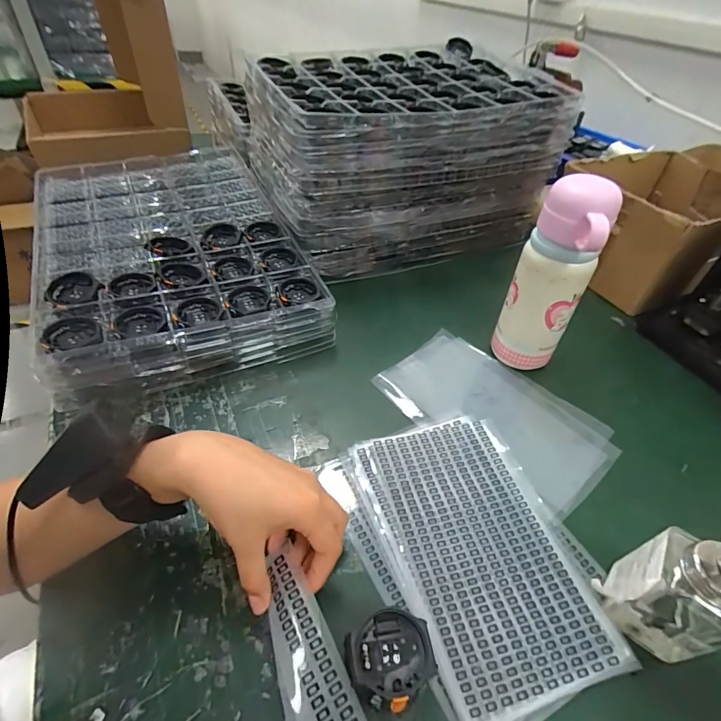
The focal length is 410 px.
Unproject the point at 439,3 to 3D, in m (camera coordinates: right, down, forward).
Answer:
(0.292, -1.316, 1.501)

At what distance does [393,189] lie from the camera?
22.36 inches

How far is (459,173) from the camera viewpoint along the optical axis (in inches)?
23.39

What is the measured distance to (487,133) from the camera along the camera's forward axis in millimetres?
566

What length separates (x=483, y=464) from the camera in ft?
1.30

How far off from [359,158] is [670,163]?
0.58 meters

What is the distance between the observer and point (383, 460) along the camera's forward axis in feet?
1.28

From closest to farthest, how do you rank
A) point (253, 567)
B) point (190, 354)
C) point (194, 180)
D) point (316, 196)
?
point (253, 567)
point (190, 354)
point (316, 196)
point (194, 180)

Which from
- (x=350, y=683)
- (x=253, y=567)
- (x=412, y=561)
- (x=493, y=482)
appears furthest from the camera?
(x=493, y=482)

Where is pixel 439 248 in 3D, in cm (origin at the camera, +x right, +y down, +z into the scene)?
(12.9, -18.2, 66.5)

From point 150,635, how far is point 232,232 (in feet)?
1.51

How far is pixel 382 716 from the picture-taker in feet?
0.87

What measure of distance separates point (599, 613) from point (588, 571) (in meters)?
0.04

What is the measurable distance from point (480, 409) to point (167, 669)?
349 mm

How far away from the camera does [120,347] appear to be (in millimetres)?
393

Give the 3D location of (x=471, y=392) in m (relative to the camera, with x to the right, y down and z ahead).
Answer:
(0.128, 0.037, 0.469)

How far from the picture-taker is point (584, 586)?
0.32 m

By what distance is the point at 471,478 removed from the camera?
0.39 meters

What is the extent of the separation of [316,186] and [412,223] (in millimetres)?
169

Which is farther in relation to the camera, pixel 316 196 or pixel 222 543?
pixel 316 196

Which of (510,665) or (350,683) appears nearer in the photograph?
(350,683)

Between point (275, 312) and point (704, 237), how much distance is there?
0.56 m

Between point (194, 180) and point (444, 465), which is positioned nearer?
point (444, 465)
